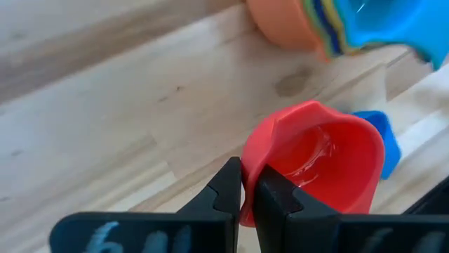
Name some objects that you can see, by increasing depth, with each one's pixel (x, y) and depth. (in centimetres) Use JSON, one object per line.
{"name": "small blue plastic object", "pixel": [422, 25], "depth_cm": 11.3}
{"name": "orange plastic cup", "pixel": [285, 23], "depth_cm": 11.6}
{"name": "small blue plastic object", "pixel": [379, 119], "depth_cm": 19.6}

